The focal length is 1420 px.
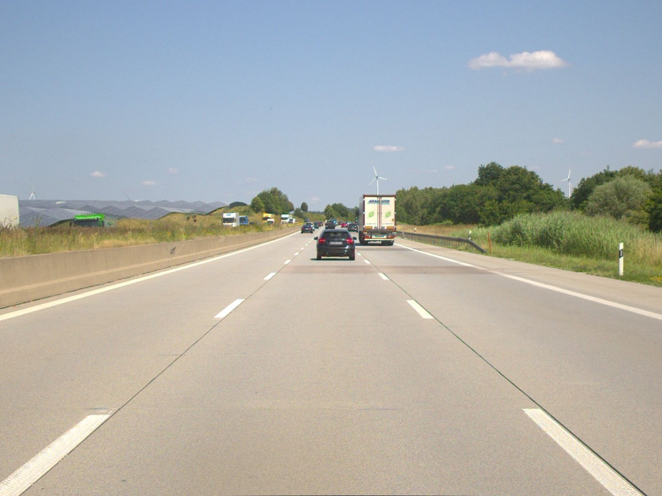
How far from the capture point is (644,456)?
31.0 ft

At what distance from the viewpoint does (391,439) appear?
33.4ft

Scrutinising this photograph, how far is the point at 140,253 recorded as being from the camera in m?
43.4

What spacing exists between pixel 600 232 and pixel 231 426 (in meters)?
57.5

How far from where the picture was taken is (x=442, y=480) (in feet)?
28.5

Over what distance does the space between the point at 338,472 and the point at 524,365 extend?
706 centimetres

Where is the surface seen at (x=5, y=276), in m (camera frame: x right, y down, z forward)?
(-5.96, 0.52, 26.01)

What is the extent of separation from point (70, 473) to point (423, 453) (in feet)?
7.86

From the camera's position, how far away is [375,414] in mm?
11390

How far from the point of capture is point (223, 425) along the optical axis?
427 inches

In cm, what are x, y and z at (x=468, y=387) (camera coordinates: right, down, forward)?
(130, 132, 1338)

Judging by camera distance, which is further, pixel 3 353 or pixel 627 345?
pixel 627 345

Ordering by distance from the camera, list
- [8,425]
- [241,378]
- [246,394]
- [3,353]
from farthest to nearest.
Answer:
[3,353]
[241,378]
[246,394]
[8,425]

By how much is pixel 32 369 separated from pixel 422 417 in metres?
5.30

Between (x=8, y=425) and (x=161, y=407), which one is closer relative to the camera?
(x=8, y=425)

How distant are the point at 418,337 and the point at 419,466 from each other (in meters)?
10.6

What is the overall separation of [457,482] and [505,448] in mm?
1367

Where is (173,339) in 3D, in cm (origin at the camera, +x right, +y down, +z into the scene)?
(-207, 120, 1872)

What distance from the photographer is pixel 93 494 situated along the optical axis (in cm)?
802

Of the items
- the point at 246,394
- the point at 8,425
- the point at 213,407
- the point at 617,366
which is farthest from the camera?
the point at 617,366

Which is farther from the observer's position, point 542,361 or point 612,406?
point 542,361

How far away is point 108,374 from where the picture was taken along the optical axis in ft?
47.7

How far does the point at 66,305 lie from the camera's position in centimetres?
2618
